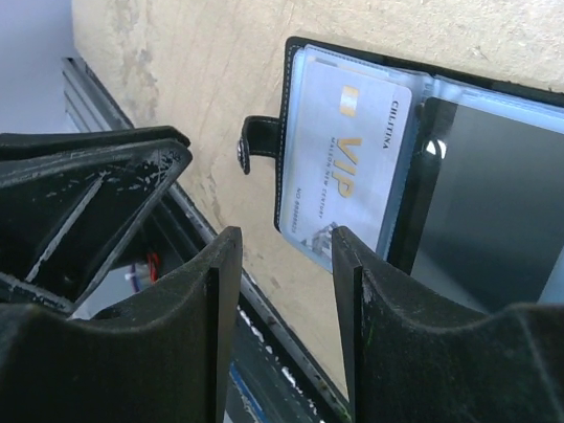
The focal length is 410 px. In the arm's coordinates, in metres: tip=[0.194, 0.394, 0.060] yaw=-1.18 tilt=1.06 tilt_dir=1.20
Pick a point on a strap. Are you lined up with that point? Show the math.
Strap: pixel (260, 133)
Going straight down, the gripper lands at: (355, 215)
Offset right in the picture ≈ -0.063 m
Offset up in the picture ≈ 0.029 m
Picture right, in the arm's axes = (cos(yaw), sin(yaw)) = (cos(-1.18), sin(-1.18)) = (0.381, -0.925)
Picture up, in the arm's axes = (-sin(yaw), cos(yaw)) = (0.925, 0.381)
Move = offset right * picture right + offset up * picture up = -0.063 * (0.381, -0.925) + 0.029 * (0.925, 0.381) = (0.003, 0.069) m
Target = tip + move = (0.194, 0.394) + (0.003, 0.069) = (0.197, 0.463) m
Distance to move = sqrt(0.003^2 + 0.069^2) = 0.069 m
Lined up (within 0.02 m)? 0.069 >= 0.02, so no
